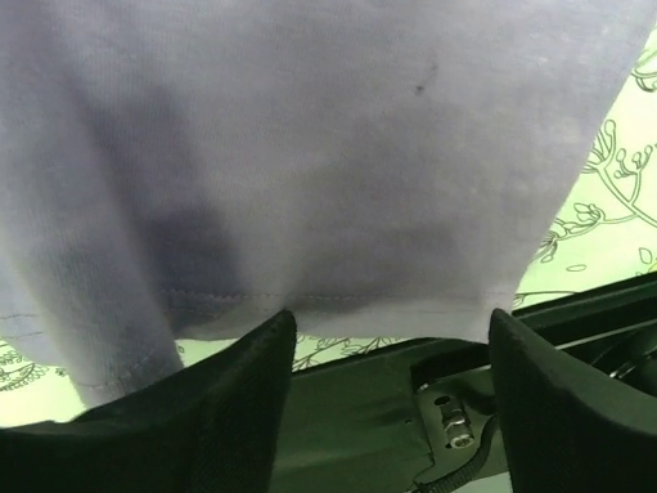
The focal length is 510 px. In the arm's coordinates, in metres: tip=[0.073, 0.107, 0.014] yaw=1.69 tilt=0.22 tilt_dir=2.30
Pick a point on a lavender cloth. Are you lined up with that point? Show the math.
Lavender cloth: pixel (338, 134)
Spot straight below the gripper: (387, 307)
Error right in the image ≈ -0.011 m
Error up in the image ≈ 0.060 m
Image right, in the arm's axes = (cos(yaw), sin(yaw)) = (cos(1.69), sin(1.69)) = (-0.119, 0.993)
Image up, in the arm's axes = (-sin(yaw), cos(yaw)) = (-0.993, -0.119)
Move = error right * image right + error up * image up = -0.011 * (-0.119, 0.993) + 0.060 * (-0.993, -0.119) = (-0.058, -0.018) m
New position = tip + move = (0.073, 0.107) + (-0.058, -0.018) = (0.015, 0.089) m
Distance to move = sqrt((-0.058)^2 + (-0.018)^2) = 0.061 m
Lined up (within 0.02 m)? 0.061 >= 0.02, so no
